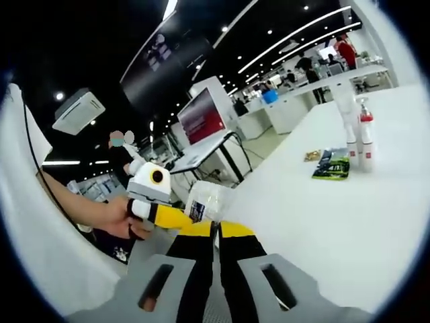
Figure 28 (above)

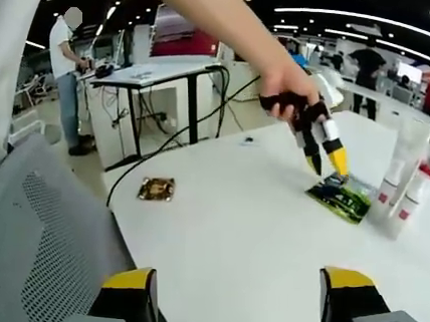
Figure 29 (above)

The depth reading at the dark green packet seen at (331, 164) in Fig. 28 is 320 millimetres.
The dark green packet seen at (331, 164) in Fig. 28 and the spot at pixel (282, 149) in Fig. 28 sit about 293 millimetres from each other.
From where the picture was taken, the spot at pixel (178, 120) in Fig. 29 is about 2007 millimetres away.
